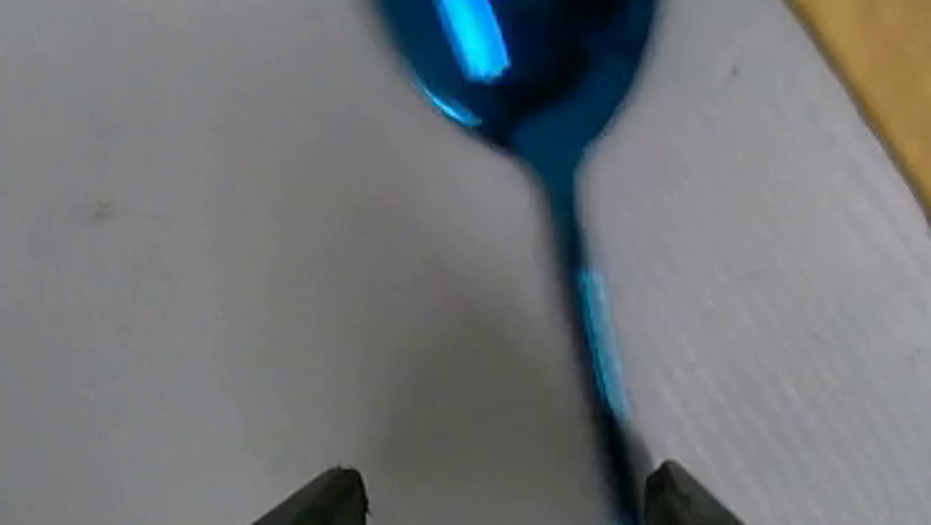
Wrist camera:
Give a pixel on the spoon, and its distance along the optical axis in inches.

(571, 258), 5.8 in

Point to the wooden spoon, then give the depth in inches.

I'd need a view that shows the wooden spoon, and this one doesn't.

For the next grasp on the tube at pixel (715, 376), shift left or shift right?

I can't see the tube here.

